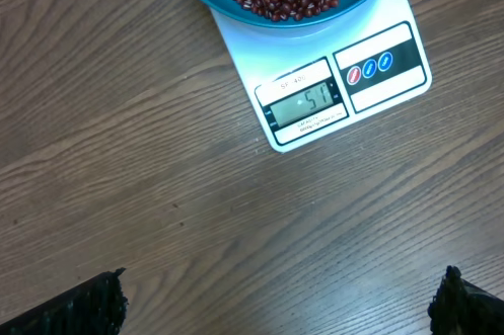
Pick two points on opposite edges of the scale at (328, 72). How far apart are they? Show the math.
Actual size ≈ 15.2 cm
Edges: (244, 84), (411, 12)
Apparent size = √((411 - 244)² + (84 - 12)²) = 182 px
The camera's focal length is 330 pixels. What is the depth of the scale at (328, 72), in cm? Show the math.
Depth = focal length × actual size / apparent size = 330 × 15.2 / 182 = 27.6 cm
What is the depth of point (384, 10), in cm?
27.1
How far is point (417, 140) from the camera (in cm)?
30.5
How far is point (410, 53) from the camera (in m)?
0.278
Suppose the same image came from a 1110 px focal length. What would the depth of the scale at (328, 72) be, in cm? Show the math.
Depth = focal length × actual size / apparent size = 1110 × 15.2 / 182 = 92.7 cm
